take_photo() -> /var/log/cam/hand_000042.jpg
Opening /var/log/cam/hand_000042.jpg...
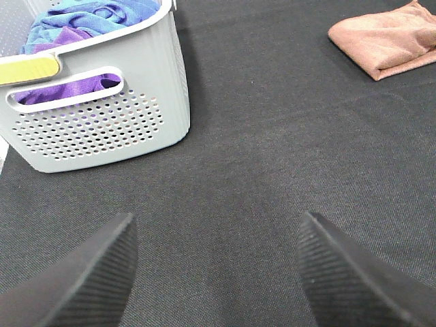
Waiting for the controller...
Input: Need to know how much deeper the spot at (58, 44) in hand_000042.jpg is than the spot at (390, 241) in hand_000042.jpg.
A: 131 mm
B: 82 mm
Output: A
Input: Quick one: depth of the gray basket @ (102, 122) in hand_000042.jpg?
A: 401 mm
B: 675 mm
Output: A
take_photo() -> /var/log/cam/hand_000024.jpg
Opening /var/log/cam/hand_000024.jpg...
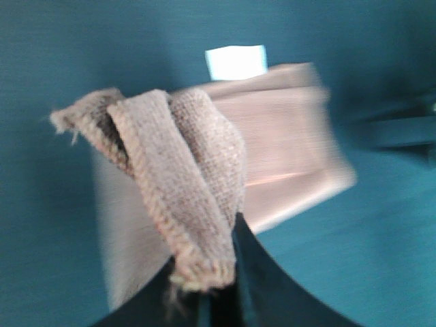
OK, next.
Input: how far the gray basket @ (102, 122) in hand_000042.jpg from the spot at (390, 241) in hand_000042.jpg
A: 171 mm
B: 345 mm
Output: B
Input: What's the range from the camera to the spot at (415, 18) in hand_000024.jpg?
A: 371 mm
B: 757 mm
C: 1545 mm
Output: A
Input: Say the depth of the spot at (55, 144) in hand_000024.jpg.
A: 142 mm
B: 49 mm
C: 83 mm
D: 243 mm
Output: D
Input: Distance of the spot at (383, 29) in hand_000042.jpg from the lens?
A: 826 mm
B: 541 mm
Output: B
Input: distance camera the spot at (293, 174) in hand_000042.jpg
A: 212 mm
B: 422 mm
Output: B
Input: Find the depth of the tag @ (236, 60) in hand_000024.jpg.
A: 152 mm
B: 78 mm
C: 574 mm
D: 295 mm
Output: D
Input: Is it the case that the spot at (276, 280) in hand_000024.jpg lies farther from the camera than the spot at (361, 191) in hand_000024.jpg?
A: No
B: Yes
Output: A
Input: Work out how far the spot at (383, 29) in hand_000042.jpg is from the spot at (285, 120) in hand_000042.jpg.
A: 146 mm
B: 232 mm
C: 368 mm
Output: B
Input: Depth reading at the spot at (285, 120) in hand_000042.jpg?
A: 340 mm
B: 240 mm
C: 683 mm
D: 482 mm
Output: D
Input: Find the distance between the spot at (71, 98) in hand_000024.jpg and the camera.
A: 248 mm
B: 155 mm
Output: A
